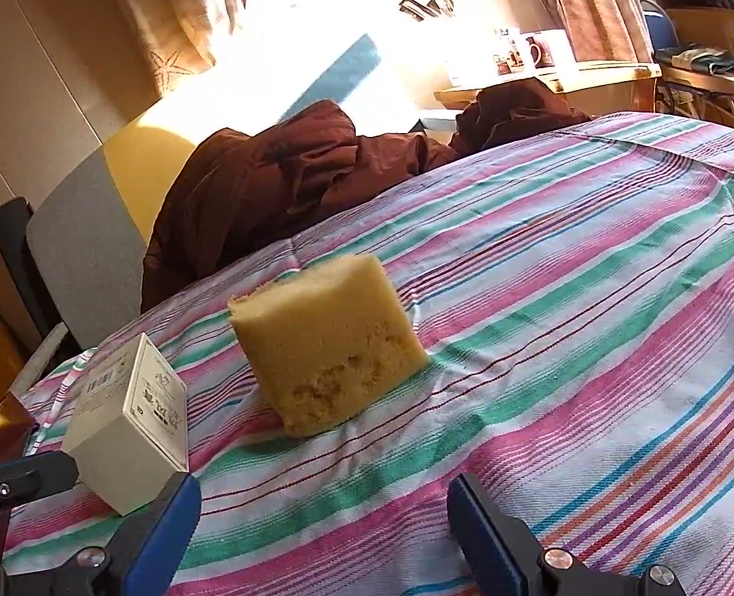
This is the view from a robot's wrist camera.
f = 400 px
From the camera's viewpoint, is point 382,186 closer in than point 585,256? (yes/no) -> no
the depth at point 588,540? Reply in plain English. -> Estimated at 8.2 centimetres.
which is deeper point 581,389 or point 533,205
Reply in plain English. -> Point 533,205 is deeper.
Tell me: point 552,184 or point 94,108, which is nearer the camera? Reply in plain English. -> That's point 552,184.
Let me check the distance from point 588,540 to point 382,186. Reply in plain English. -> My estimate is 38.8 centimetres.
